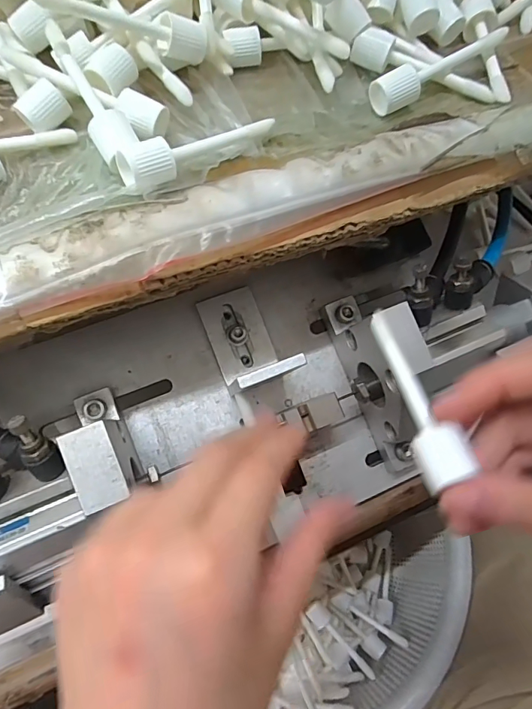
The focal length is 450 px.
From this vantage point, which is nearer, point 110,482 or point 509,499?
point 509,499

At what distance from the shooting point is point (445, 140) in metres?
0.21

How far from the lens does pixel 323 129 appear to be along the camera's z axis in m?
0.24

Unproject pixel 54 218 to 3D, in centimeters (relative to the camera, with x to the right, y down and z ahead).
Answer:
(-8.2, -5.2, 17.4)

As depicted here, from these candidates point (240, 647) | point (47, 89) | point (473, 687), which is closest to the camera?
point (240, 647)

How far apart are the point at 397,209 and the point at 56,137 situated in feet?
0.55

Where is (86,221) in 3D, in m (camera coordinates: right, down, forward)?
(-0.075, -0.055, 0.189)

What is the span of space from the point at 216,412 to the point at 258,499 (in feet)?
0.40

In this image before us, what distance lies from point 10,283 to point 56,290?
0.059ft

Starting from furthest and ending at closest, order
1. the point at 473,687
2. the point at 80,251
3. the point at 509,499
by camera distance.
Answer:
the point at 473,687 > the point at 80,251 > the point at 509,499

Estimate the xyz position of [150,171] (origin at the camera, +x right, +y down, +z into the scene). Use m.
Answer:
(-0.049, -0.078, 0.192)

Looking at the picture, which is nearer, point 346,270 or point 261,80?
point 261,80

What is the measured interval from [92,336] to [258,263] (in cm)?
12.4

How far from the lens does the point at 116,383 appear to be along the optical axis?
0.870 ft

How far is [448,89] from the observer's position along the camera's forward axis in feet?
0.83

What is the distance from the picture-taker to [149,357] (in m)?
0.27

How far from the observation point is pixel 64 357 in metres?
0.27

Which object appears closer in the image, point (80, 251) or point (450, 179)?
point (80, 251)

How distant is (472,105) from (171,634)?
28.2 cm

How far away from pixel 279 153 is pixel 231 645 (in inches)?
8.23

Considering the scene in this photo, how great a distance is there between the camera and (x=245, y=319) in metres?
0.28

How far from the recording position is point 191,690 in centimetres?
12.2

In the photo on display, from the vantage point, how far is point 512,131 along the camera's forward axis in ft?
0.72
